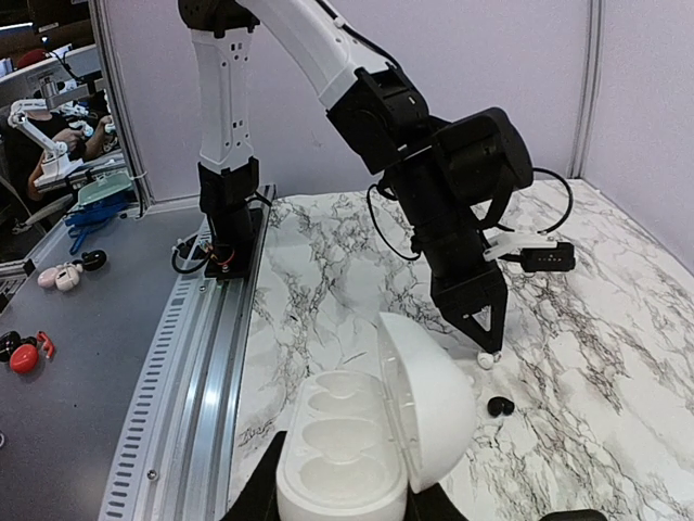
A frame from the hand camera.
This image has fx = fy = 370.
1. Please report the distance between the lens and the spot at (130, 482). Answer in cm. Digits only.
27.1
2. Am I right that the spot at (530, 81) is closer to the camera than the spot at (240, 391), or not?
no
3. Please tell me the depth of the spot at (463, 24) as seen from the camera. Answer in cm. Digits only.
61.1
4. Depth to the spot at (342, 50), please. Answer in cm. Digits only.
28.5
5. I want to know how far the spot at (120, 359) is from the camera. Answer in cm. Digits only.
40.2
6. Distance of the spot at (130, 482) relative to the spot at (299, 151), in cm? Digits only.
65.6
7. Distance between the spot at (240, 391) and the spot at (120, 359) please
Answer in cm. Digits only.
17.5
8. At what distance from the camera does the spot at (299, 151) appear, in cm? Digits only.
75.2
